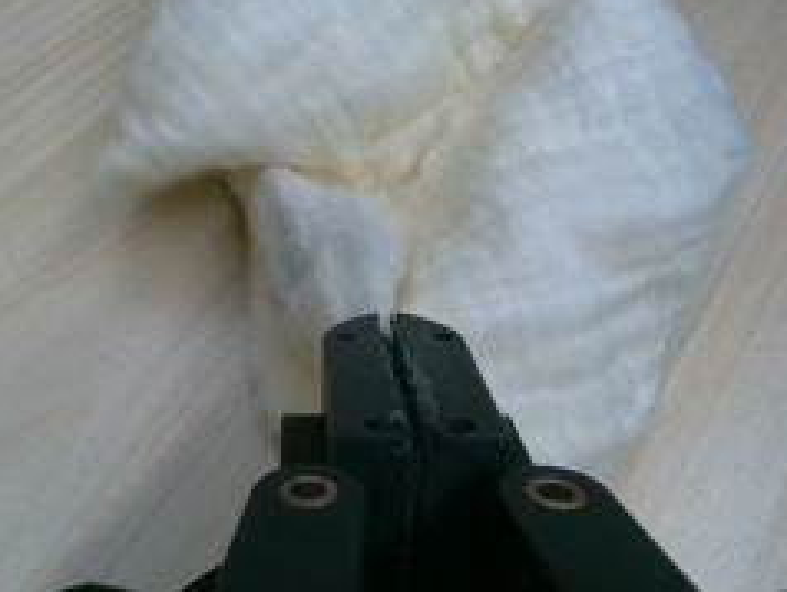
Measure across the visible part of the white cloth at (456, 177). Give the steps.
Real span: about 13.1 cm
Opposite edges: (117, 122), (714, 219)
Span in the image = sqrt((714 - 117)^2 + (219 - 122)^2) = 605 px
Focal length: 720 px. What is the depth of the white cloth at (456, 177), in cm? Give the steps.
Distance = focal length * real span / span in the image = 720 * 13.1 / 605 = 15.6 cm
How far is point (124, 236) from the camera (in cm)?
17.1
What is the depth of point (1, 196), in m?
0.174
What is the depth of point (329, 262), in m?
0.128
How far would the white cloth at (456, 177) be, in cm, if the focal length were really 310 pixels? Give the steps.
Distance = focal length * real span / span in the image = 310 * 13.1 / 605 = 6.7 cm
